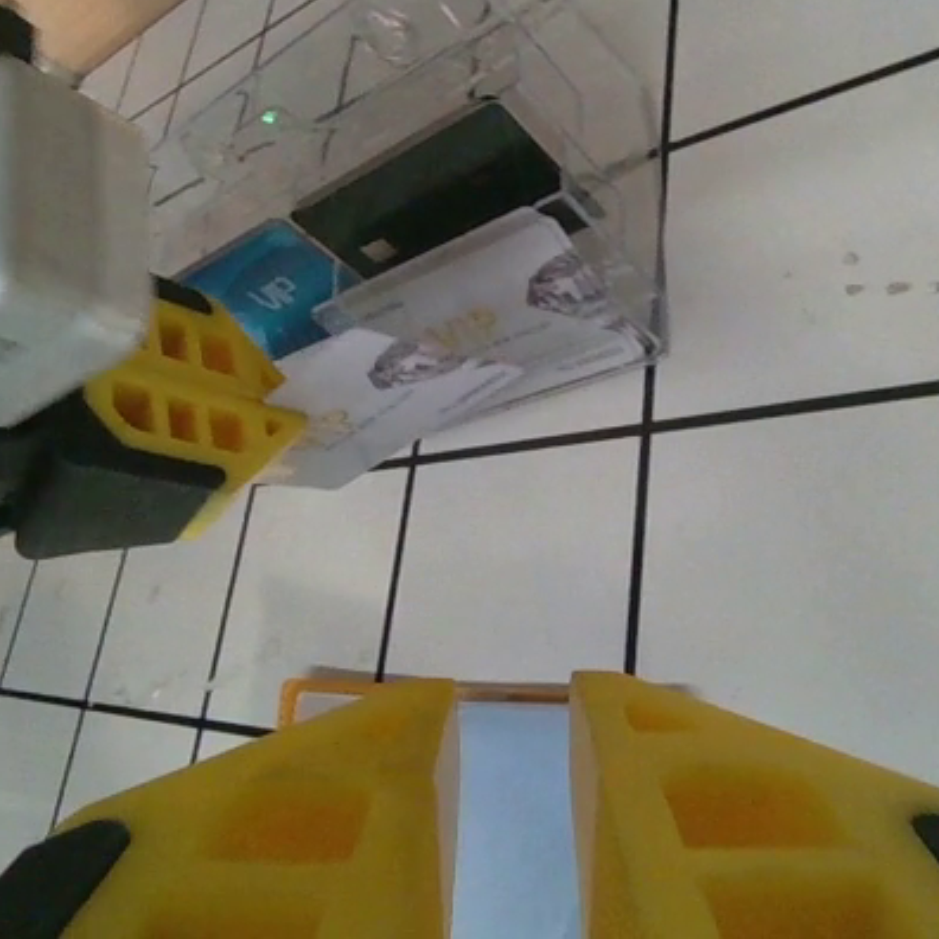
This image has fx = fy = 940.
Give the distance from the end effector fingertips to the white credit card located at x=373, y=392. Report lengths in centimeters. No need to be exact.

approx. 15cm

What's the lateral misalignment of the blue VIP card located at x=271, y=276 relative to the jaws (centimeters)? No need to be exact.

left by 8cm

how far do the fingers have to go forward to get to the blue VIP card located at x=271, y=276
Report lengths in centimeters. No need to be exact.

approx. 25cm

